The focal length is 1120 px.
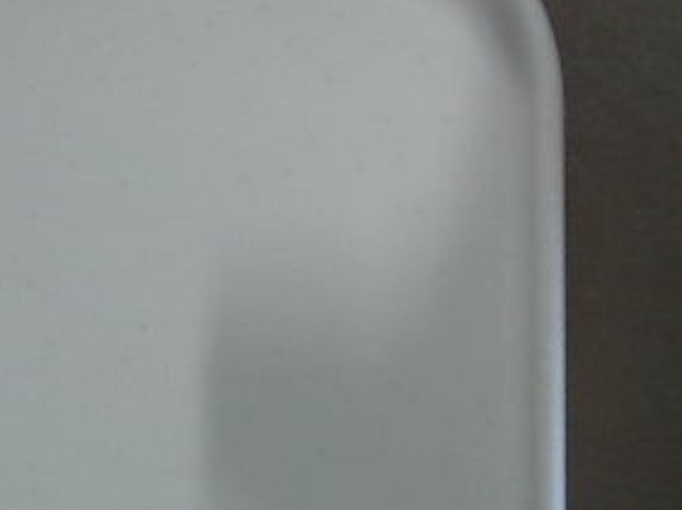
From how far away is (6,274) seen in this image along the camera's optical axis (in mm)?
179

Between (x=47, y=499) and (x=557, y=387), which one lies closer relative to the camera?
(x=557, y=387)

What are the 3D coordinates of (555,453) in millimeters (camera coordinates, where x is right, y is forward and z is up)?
(30, 158, -28)

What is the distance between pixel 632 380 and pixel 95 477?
82 millimetres

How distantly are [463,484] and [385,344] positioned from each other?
2.3cm

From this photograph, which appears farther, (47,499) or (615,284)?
(47,499)

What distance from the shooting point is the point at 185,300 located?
0.172 metres

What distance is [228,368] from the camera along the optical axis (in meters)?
0.171

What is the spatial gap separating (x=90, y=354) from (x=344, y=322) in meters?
0.040

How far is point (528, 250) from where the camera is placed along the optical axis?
0.158 metres

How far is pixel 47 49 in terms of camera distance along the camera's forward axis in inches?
6.80

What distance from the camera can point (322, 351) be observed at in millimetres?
167

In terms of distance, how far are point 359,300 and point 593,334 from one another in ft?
0.112

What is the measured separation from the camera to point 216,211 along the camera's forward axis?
0.169 metres

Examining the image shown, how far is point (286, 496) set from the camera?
0.171 m

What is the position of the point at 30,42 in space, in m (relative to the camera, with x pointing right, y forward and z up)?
(-0.047, 0.173, 0.033)

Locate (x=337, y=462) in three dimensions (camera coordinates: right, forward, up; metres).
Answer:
(0.000, 0.169, -0.030)

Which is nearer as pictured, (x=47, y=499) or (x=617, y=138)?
(x=617, y=138)

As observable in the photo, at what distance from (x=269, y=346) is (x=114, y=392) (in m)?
0.025

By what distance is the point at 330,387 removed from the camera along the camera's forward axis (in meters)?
0.168
